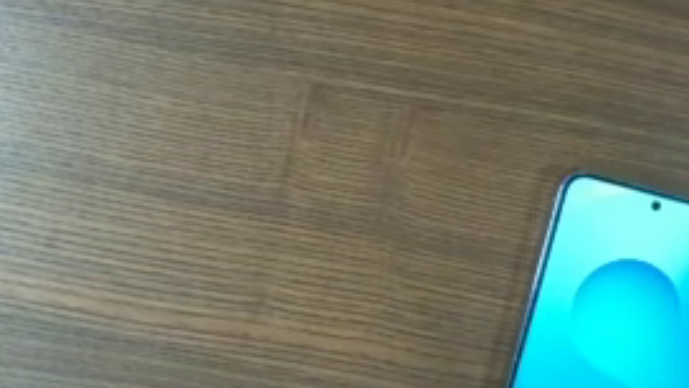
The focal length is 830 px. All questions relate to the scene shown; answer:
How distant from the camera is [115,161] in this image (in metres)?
0.293

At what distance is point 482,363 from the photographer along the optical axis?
0.303 metres

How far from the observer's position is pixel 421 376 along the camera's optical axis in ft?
0.991

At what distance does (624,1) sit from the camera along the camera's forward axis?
304 mm

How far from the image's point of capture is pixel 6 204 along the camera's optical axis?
290 mm

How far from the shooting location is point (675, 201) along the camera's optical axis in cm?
29.8

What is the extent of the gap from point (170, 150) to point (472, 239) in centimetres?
11.4

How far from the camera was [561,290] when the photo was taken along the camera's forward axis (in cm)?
29.7

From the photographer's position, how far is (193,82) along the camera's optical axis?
29.4cm

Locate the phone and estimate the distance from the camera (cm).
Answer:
(609, 386), 29.8 cm

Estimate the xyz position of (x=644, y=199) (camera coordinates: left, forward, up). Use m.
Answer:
(-0.108, 0.297, -0.002)

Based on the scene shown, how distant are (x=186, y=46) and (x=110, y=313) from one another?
99 millimetres

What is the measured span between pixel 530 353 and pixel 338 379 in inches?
2.78

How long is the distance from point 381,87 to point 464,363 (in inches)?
4.17

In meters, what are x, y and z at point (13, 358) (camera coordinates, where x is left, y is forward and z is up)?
(0.119, 0.291, -0.060)
